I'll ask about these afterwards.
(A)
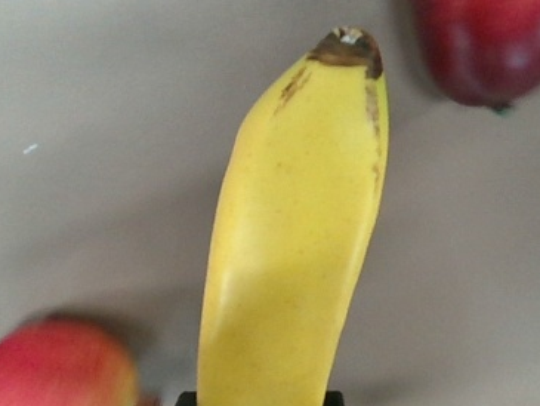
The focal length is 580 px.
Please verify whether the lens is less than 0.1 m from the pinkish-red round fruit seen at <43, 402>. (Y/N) N
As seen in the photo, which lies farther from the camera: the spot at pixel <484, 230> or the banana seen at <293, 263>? spot at pixel <484, 230>
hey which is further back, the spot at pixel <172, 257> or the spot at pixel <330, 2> spot at pixel <172, 257>
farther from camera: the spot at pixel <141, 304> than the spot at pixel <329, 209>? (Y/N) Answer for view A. Y
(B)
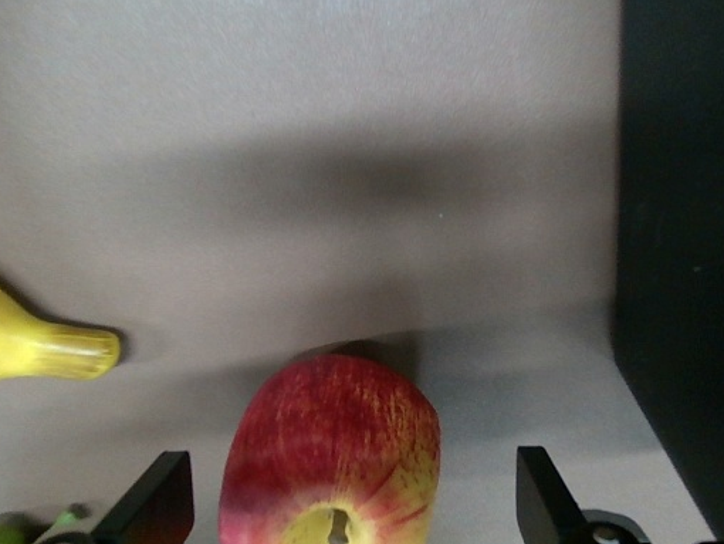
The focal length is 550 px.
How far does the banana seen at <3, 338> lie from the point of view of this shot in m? 0.180
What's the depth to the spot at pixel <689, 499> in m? 0.229
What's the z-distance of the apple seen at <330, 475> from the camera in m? 0.150
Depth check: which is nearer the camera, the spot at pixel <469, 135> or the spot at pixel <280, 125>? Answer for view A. spot at pixel <280, 125>
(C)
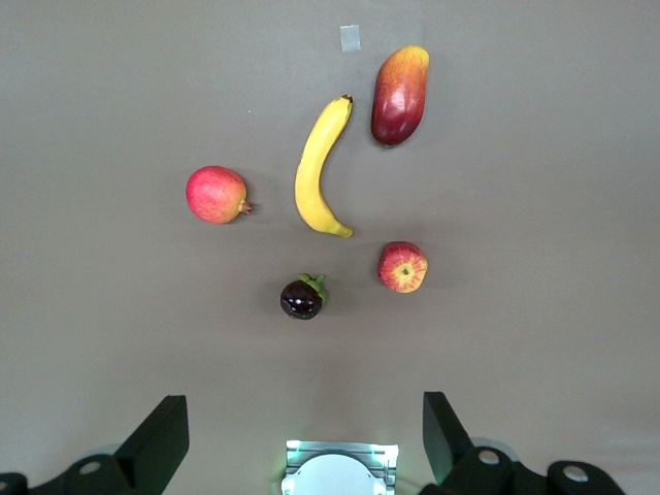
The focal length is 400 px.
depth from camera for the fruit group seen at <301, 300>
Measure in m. 0.565
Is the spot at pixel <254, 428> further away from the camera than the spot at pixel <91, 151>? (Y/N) Y
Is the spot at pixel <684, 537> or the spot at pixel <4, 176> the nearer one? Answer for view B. spot at pixel <4, 176>
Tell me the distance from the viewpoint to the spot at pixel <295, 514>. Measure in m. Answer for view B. 0.153
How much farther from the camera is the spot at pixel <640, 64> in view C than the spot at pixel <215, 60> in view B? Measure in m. 0.341
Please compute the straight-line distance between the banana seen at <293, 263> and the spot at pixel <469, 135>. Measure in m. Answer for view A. 0.154
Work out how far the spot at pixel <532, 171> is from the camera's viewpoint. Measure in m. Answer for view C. 0.551
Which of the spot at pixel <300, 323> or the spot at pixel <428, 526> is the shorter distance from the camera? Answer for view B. spot at pixel <428, 526>
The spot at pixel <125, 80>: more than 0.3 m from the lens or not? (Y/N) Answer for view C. Y
